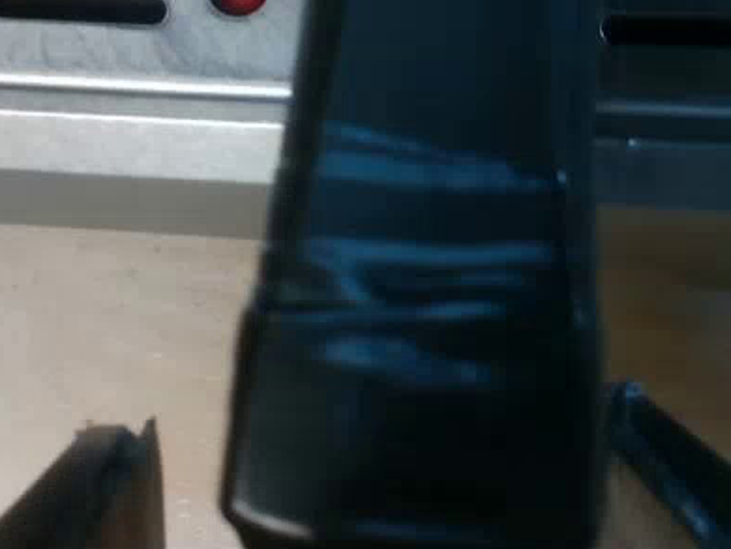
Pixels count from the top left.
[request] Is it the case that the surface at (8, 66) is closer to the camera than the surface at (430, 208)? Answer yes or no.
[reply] No.
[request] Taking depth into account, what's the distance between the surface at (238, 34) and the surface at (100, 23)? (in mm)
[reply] 25mm.
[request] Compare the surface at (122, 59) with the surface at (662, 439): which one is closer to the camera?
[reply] The surface at (662, 439).
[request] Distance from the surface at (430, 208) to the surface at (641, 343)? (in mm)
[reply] 167mm.
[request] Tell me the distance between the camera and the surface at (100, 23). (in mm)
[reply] 196mm.
